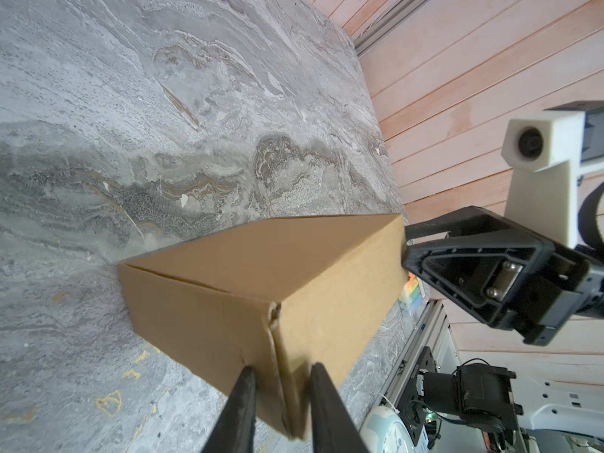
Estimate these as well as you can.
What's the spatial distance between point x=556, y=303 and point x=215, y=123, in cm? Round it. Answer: Around 32 cm
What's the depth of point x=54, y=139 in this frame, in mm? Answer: Around 169 mm
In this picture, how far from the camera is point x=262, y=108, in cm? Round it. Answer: Around 35 cm
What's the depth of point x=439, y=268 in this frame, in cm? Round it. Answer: Around 20 cm
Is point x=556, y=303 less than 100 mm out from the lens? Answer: No
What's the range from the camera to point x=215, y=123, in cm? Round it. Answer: Around 28 cm
